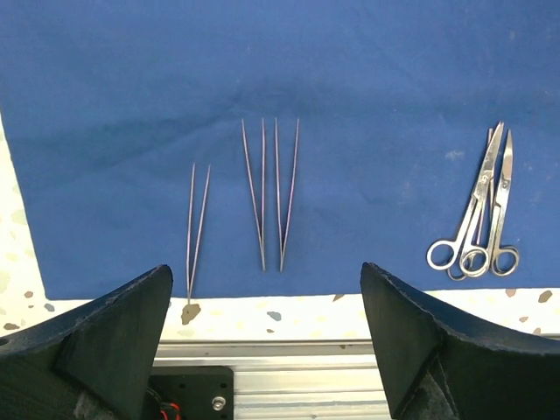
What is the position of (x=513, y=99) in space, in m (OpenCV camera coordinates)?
(0.184, -0.092, 0.272)

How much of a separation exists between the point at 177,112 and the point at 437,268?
0.870 feet

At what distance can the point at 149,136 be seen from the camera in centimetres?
26.5

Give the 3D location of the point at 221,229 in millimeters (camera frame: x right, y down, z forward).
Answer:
(-55, 14, 293)

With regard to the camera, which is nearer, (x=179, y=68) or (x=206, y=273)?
(x=179, y=68)

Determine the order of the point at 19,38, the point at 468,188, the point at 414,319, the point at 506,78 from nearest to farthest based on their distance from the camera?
the point at 414,319
the point at 19,38
the point at 506,78
the point at 468,188

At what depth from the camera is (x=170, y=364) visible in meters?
0.333

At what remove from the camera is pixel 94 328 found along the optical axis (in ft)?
0.280

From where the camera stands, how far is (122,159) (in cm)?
27.0

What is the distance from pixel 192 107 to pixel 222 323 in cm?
19.9

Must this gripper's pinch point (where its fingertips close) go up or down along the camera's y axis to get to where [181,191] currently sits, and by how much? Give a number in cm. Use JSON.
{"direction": "up", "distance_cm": 4.2}

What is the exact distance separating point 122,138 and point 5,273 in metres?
0.166

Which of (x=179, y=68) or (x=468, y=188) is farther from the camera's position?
(x=468, y=188)

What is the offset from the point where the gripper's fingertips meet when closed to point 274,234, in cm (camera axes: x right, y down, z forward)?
(-0.2, -0.5, 15.0)

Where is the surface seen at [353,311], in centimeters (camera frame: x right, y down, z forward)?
(6.6, 9.6, 33.3)

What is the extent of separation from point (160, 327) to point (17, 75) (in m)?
0.235

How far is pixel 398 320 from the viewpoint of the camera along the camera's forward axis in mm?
103

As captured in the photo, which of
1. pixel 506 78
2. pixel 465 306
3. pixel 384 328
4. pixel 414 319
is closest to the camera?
pixel 414 319

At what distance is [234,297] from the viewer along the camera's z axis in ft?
1.035

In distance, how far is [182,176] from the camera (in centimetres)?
27.7

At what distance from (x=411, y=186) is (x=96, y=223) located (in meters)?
0.269

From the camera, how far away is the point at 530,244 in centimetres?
31.9

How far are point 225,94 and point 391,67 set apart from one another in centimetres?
12.8

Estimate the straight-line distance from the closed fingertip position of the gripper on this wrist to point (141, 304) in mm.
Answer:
53

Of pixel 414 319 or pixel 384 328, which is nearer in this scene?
pixel 414 319

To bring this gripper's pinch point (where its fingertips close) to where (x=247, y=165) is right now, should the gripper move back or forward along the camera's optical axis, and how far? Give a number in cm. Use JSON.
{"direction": "forward", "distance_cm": 12.9}

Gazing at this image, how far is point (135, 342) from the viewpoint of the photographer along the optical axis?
10.8 centimetres
